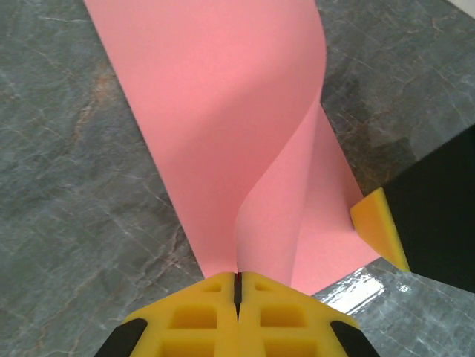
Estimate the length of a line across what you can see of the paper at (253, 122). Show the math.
Physical span ~ 9.5 cm
Edges: (156, 165), (320, 93)
Span in pixels = sqrt((320 - 156)**2 + (165 - 93)**2) = 179 px
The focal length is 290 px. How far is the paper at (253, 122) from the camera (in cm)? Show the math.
Depth = focal length * physical span / span in pixels = 290 * 9.5 / 179 = 15.4 cm
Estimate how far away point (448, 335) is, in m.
0.156
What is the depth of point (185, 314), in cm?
7.1
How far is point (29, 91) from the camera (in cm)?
13.7
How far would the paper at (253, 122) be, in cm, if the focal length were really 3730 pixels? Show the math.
Depth = focal length * physical span / span in pixels = 3730 * 9.5 / 179 = 198.0 cm
